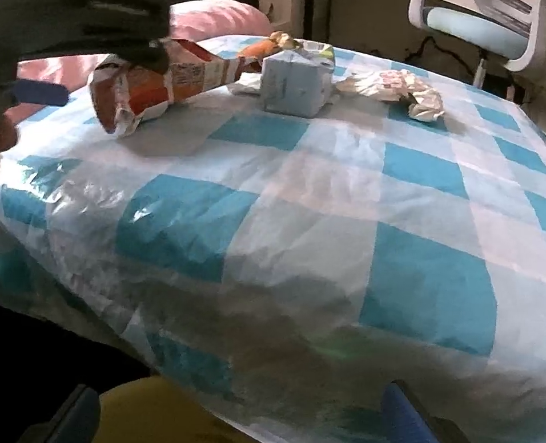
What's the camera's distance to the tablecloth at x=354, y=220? approx. 15.6 cm
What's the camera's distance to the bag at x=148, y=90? approx. 20.0 cm
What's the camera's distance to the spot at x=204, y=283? approx. 14.0 cm
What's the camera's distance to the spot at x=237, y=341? approx. 15.0 cm
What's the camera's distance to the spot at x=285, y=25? approx. 100.1 cm
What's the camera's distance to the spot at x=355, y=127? approx. 25.4 cm
